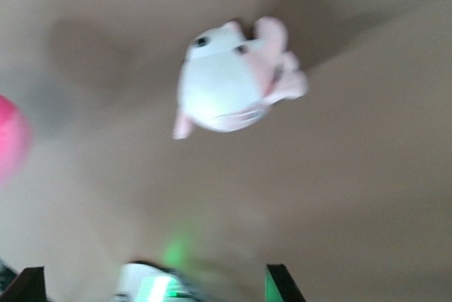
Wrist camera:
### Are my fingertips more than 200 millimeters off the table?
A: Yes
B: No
A

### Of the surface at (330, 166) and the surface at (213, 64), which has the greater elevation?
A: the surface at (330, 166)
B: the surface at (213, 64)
B

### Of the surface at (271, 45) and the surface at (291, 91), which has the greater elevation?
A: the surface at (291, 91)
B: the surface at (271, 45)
A

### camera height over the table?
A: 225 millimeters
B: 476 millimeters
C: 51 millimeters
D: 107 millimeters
B

